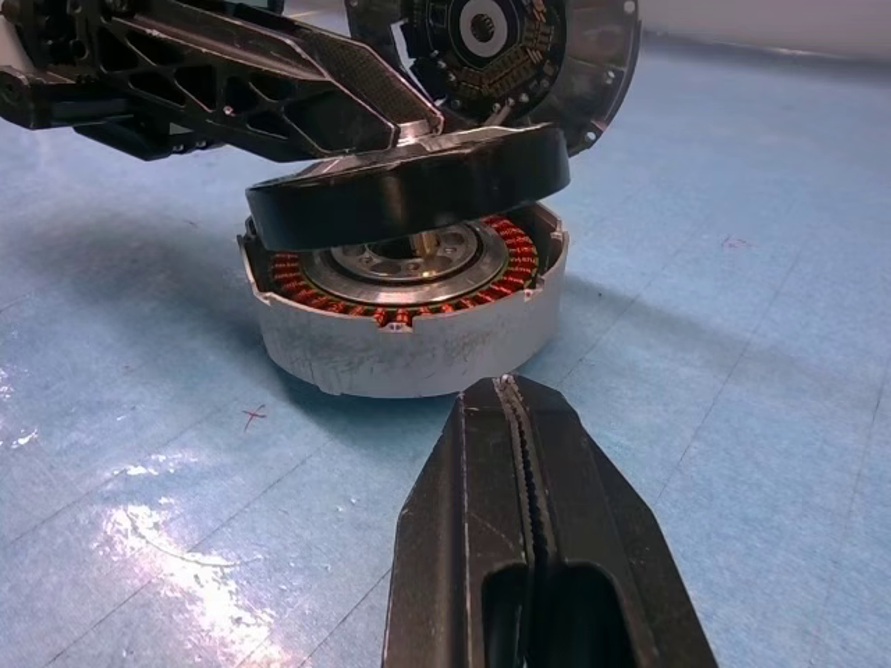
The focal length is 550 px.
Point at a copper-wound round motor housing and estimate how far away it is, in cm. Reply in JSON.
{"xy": [379, 351], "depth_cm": 13.2}
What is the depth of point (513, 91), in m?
0.152
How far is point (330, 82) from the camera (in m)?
0.122
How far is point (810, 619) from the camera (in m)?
0.106
